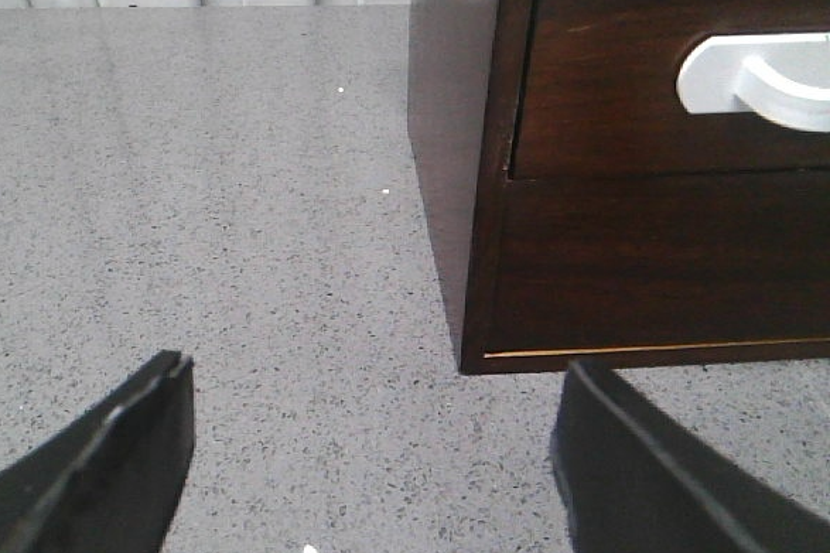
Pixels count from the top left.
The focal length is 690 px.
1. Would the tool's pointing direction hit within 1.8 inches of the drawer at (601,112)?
no
